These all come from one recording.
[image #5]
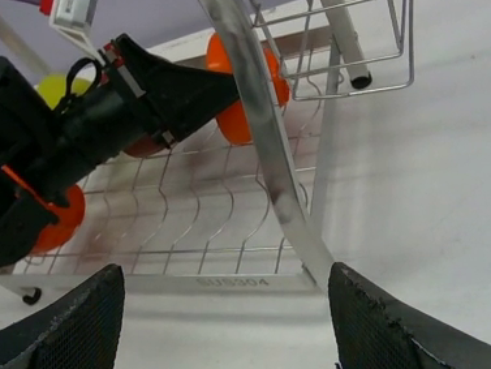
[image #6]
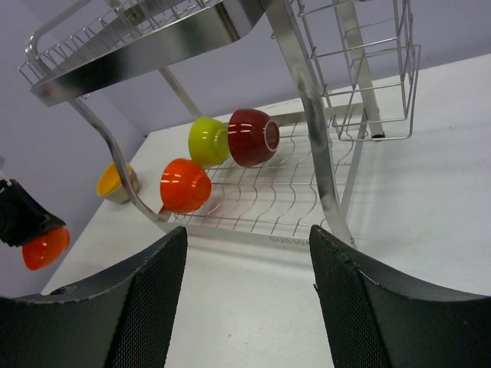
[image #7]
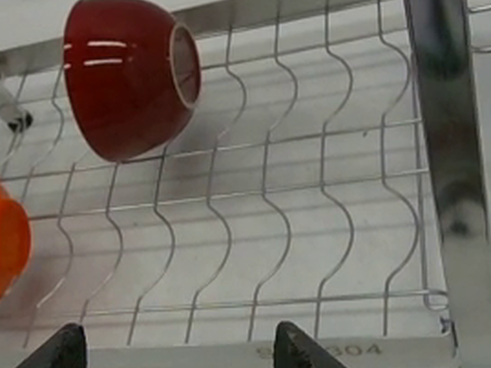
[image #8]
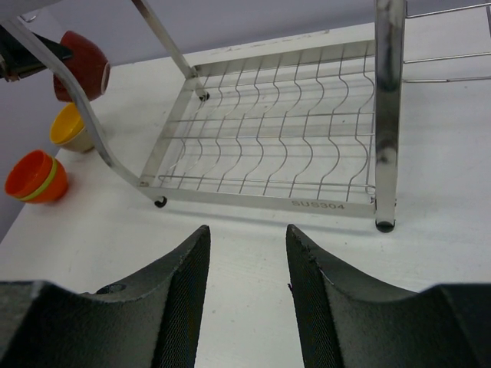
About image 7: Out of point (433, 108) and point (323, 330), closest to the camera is point (433, 108).
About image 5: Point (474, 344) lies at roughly 8.7 cm from the camera.
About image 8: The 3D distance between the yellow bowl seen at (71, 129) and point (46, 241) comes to 27.0 cm.
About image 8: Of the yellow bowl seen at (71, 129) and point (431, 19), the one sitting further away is the yellow bowl seen at (71, 129).
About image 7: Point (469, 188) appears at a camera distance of 27.6 cm.
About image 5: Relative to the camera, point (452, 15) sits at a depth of 57.2 cm.
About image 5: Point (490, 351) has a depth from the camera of 8.3 cm.
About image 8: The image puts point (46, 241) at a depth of 60.5 cm.
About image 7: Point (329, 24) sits 59.2 cm from the camera.
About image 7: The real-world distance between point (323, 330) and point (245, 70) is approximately 24.6 cm.
